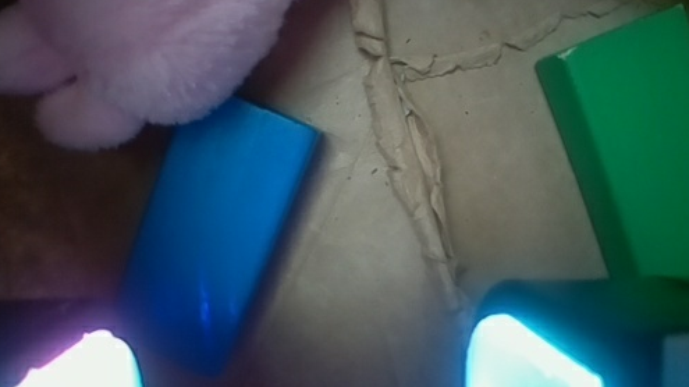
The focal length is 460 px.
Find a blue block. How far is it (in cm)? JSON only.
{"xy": [235, 166], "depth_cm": 11.5}
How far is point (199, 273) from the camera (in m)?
0.117
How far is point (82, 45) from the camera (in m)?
0.086
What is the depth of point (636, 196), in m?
0.104
